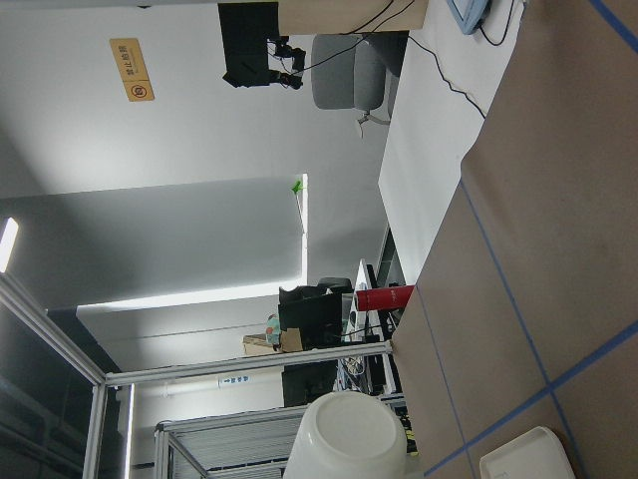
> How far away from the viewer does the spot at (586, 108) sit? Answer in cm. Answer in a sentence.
The camera is separated from the spot at (586, 108) by 52.1 centimetres.
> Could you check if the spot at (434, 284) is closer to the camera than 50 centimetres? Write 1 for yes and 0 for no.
0
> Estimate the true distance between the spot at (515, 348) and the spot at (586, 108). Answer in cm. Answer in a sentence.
The distance from the spot at (515, 348) to the spot at (586, 108) is 38.4 centimetres.
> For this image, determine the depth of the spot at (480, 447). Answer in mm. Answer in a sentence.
From where the picture was taken, the spot at (480, 447) is about 897 millimetres away.
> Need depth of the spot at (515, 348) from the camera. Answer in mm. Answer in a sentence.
The distance from the camera to the spot at (515, 348) is 730 millimetres.
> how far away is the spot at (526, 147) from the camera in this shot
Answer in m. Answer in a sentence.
In camera coordinates, the spot at (526, 147) has a depth of 0.646 metres.
